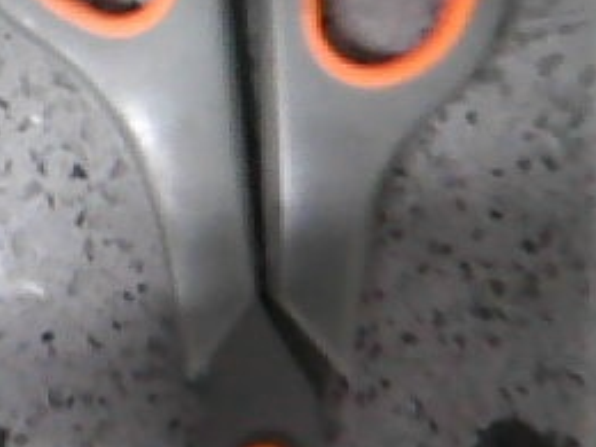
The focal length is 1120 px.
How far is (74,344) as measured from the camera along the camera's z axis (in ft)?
0.51

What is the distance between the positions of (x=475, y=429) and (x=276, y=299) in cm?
3.7

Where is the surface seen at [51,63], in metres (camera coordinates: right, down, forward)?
(-0.034, -0.022, 0.152)

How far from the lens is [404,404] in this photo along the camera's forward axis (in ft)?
0.53

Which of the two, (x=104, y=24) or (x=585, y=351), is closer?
(x=104, y=24)

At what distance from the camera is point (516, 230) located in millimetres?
161

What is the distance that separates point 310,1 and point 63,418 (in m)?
0.07

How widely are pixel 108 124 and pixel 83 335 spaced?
0.03 meters

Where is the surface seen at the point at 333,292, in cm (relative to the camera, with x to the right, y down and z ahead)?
(0.5, 0.9, 15.0)

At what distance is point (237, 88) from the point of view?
5.78 inches

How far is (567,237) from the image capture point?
16.2 centimetres

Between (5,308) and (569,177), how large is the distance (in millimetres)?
81

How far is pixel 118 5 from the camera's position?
0.492 feet

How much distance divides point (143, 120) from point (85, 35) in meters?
0.01

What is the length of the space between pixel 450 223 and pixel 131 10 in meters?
0.05

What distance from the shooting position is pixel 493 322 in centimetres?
16.2

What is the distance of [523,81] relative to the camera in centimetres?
15.9

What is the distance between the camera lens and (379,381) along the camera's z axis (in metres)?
0.16

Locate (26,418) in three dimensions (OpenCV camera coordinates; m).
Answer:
(-0.038, 0.027, 0.157)
